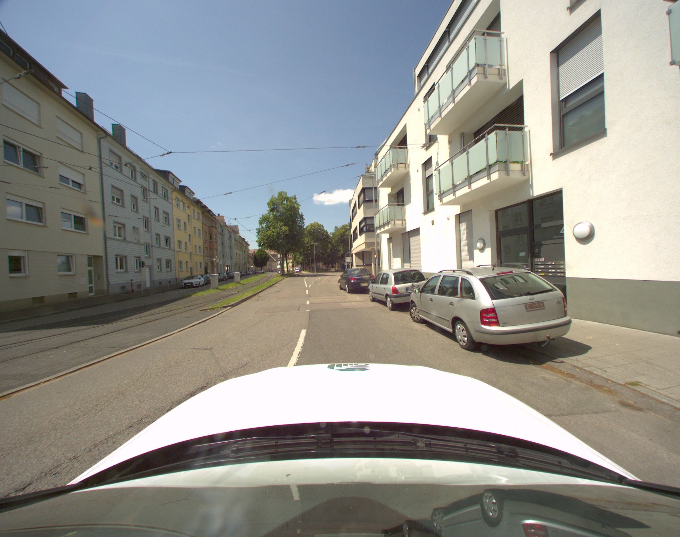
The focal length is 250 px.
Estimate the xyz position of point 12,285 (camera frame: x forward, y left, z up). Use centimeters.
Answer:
(1357, 1772, -97)

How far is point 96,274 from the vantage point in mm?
20434

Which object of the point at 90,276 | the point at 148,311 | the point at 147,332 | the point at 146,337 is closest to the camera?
the point at 146,337

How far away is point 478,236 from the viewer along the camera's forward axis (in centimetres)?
911

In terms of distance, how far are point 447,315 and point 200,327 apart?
6.90 meters

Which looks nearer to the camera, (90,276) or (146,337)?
(146,337)

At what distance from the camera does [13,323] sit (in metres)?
10.5

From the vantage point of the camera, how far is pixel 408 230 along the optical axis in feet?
49.1

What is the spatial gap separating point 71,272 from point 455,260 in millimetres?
24526

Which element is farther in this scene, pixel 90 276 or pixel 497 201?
pixel 90 276

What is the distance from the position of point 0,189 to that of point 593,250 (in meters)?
24.6

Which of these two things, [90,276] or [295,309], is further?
[90,276]

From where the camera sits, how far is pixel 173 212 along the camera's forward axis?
35.7 meters

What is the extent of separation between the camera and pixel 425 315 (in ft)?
20.9

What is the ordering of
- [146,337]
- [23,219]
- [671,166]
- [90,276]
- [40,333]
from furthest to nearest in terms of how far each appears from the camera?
[90,276] > [23,219] > [40,333] > [146,337] > [671,166]

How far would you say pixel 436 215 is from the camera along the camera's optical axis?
38.6 feet

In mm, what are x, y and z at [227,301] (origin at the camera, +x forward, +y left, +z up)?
(12869, 5915, -1739)

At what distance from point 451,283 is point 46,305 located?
22.1 metres

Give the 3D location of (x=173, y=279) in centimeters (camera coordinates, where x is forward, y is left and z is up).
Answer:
(3441, 2317, -172)

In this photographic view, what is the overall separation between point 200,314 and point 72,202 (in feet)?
54.5

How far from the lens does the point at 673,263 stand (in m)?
4.33

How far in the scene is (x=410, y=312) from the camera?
7334mm

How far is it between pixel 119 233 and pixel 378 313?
89.3ft
